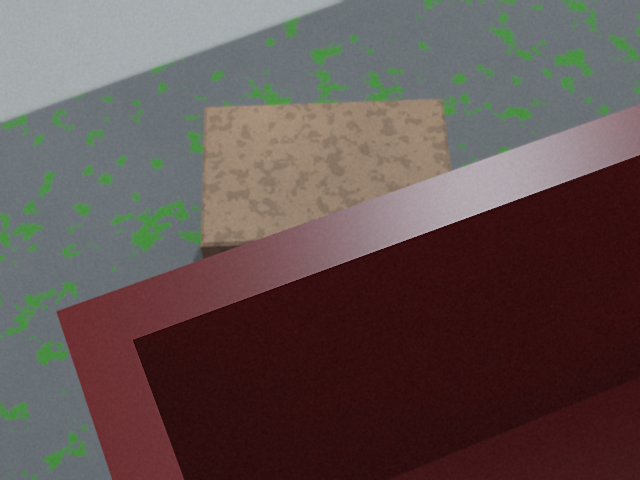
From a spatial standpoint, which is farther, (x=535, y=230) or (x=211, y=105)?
(x=211, y=105)

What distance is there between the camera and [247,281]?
0.648 ft

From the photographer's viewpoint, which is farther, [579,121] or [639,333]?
[579,121]

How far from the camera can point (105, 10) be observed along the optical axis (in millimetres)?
1662

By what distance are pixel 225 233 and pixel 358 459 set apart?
0.216 feet

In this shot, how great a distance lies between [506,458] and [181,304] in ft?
0.453

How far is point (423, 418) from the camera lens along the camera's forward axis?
0.275 meters

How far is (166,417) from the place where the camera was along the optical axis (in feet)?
0.722

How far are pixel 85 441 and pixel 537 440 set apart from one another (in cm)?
12.2

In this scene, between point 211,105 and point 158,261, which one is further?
point 211,105

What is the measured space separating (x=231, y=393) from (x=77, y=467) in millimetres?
101

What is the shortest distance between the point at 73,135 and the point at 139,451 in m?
0.204

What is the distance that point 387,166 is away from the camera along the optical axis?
30.4 cm

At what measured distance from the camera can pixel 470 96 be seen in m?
0.373

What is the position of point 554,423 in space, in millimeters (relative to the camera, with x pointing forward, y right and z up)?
(308, 63, -49)

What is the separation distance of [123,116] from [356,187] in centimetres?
10.5

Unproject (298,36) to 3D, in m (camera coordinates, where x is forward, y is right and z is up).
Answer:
(0.389, -0.007, 0.069)

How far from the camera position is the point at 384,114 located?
0.313 metres

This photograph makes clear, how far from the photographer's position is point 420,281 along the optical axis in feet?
0.710

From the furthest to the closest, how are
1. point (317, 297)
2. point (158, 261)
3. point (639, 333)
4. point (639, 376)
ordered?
point (158, 261), point (639, 376), point (639, 333), point (317, 297)

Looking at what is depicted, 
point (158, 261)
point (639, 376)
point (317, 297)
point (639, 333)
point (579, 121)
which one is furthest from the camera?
point (579, 121)

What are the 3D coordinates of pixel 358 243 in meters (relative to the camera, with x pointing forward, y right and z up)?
(0.201, 0.007, -0.001)

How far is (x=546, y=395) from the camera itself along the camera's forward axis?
297 millimetres
